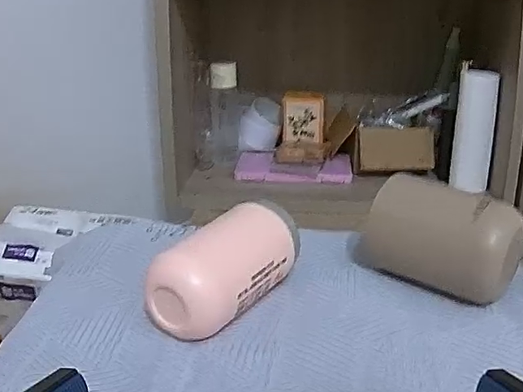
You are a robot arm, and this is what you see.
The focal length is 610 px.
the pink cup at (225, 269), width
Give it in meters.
0.059 meters

